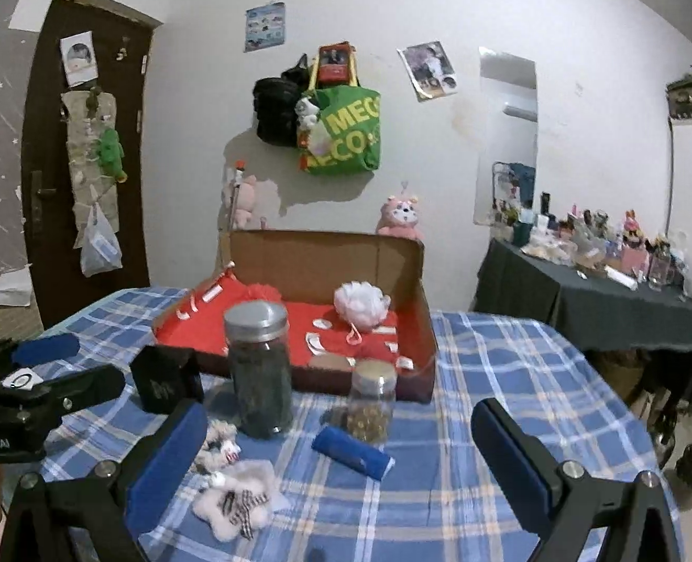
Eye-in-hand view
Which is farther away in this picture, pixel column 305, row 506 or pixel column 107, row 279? pixel column 107, row 279
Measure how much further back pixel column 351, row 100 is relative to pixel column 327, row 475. 0.898 meters
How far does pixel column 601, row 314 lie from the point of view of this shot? 0.739 meters
